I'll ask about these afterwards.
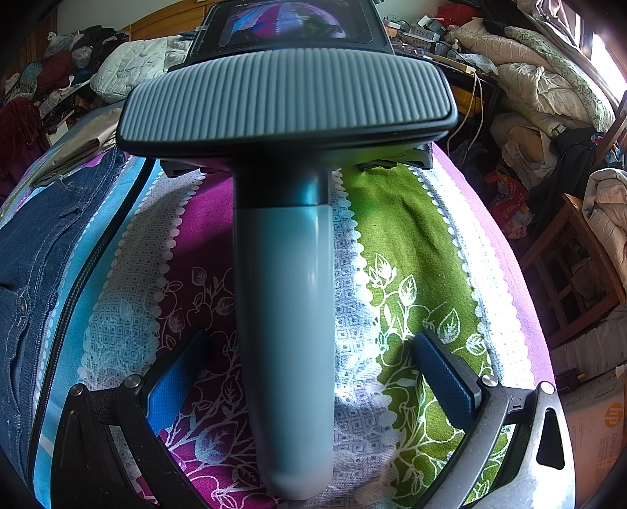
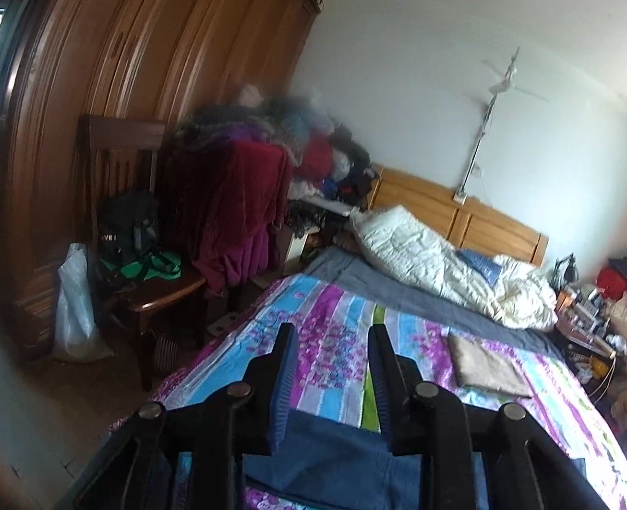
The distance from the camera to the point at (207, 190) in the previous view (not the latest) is 168 mm.
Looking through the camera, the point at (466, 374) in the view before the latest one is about 65 mm away.
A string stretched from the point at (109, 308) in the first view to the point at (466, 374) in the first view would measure 189 mm.
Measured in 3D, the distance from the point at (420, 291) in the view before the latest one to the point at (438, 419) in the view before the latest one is 67 mm.
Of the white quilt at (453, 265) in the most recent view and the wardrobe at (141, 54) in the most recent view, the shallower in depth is the wardrobe.
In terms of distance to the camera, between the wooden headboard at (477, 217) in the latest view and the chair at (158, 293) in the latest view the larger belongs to the wooden headboard.
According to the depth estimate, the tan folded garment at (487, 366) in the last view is 748 mm from the camera.
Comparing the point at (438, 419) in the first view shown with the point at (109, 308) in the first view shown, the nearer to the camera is the point at (438, 419) in the first view shown.
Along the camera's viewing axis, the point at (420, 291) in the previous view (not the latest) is 116 mm out.
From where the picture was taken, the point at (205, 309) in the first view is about 112 mm away.
